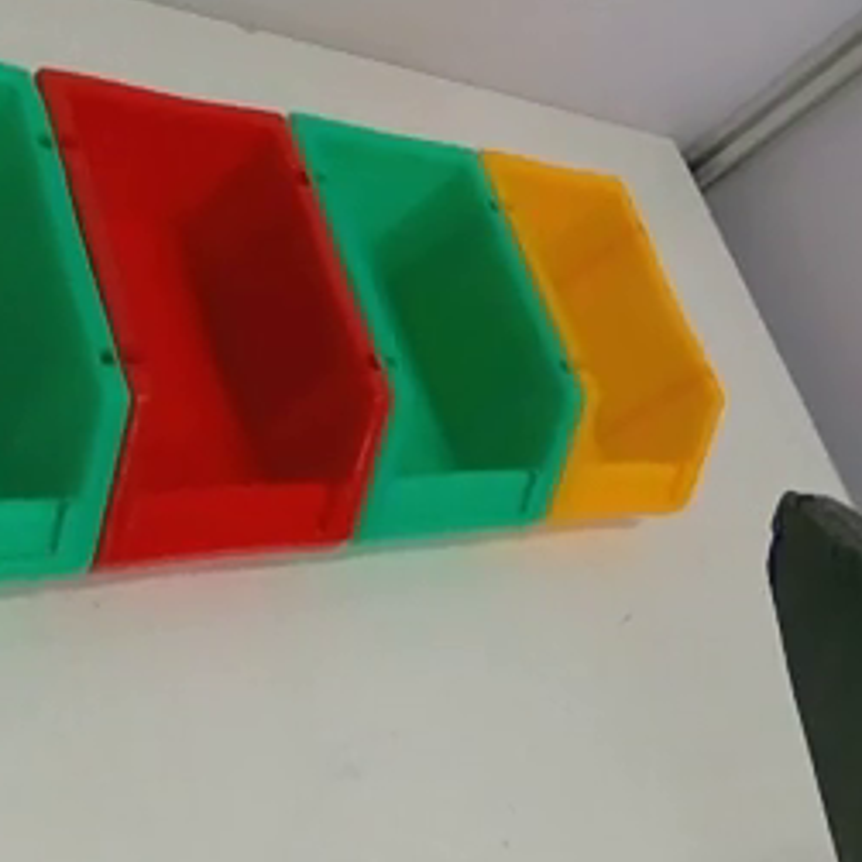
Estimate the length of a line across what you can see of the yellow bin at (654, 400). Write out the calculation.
Actual size: about 18.5 cm
Edge pixels: (584, 172), (648, 513)
Size in pixels = sqrt((648 - 584)^2 + (513 - 172)^2) = 347 px
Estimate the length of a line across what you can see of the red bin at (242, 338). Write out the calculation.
Actual size: about 18.2 cm
Edge pixels: (197, 101), (249, 551)
Size in pixels = sqrt((249 - 197)^2 + (551 - 101)^2) = 453 px
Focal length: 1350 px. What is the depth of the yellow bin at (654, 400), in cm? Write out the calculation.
Depth = focal length * actual size / size in pixels = 1350 * 18.5 / 347 = 72.0 cm
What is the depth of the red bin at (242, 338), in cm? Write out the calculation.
Depth = focal length * actual size / size in pixels = 1350 * 18.2 / 453 = 54.2 cm
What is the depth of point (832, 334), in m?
0.970
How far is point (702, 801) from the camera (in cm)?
64.6
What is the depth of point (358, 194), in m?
0.641
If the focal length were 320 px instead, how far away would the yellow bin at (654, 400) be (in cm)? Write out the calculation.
Depth = focal length * actual size / size in pixels = 320 * 18.5 / 347 = 17.1 cm
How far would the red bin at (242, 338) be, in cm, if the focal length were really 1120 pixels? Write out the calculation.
Depth = focal length * actual size / size in pixels = 1120 * 18.2 / 453 = 45.0 cm
